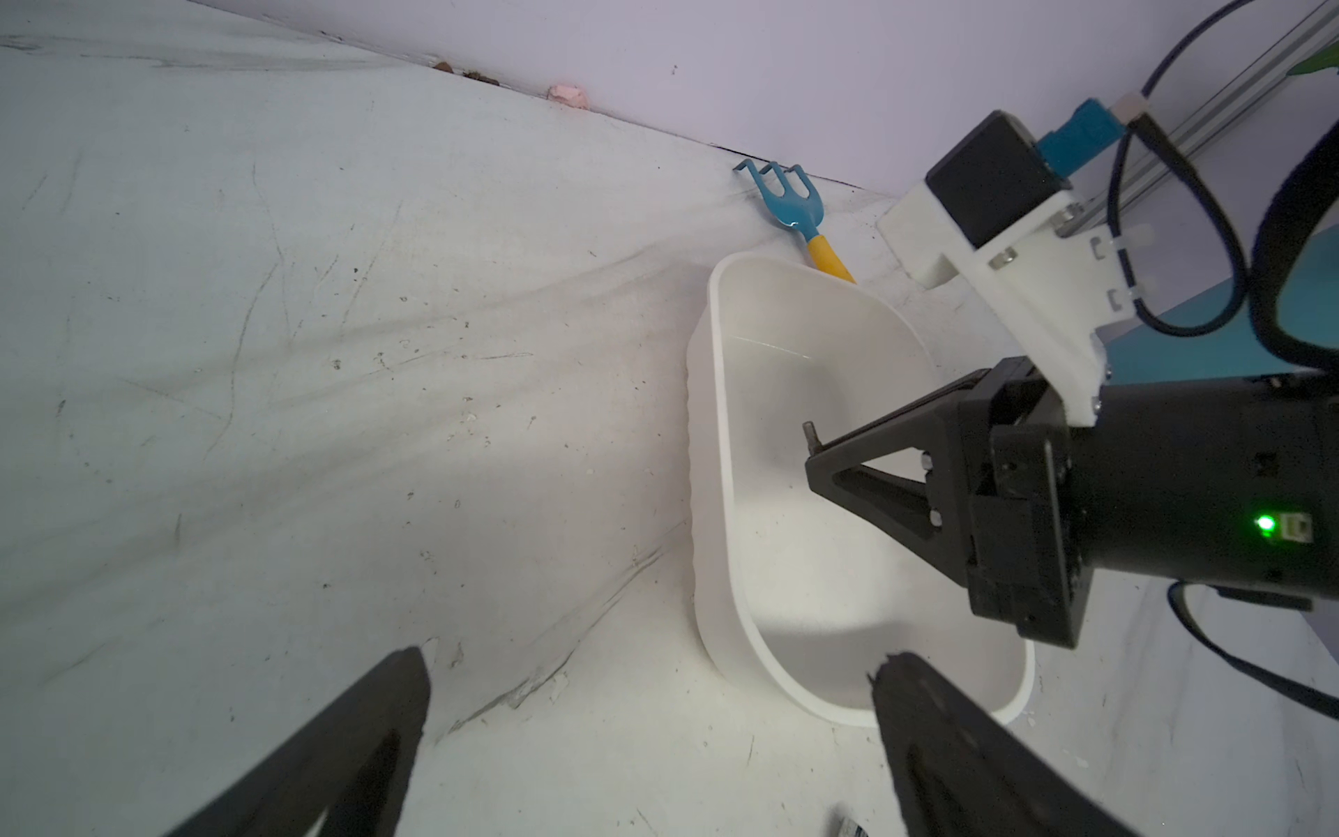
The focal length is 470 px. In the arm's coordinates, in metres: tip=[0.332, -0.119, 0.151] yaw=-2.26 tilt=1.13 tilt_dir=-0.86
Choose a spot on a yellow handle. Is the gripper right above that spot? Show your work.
Yellow handle: at (820, 251)
Spot straight below the gripper: (550, 731)
Error right in the picture ≈ 0.191 m
Error up in the picture ≈ 0.345 m
Picture right, in the arm's axes = (cos(yaw), sin(yaw)) = (cos(-2.26), sin(-2.26)) = (-0.636, -0.772)
Picture up, in the arm's axes = (-sin(yaw), cos(yaw)) = (0.772, -0.636)
Move = error right × picture right + error up × picture up = 0.191 × (-0.636, -0.772) + 0.345 × (0.772, -0.636) = (0.145, -0.367) m
Goal = tip + move = (0.332, -0.119) + (0.145, -0.367) = (0.477, -0.486) m
Length of the move = √(0.145² + (-0.367)²) = 0.395 m
Lined up (within 0.02 m)? 0.395 ≥ 0.02, so no
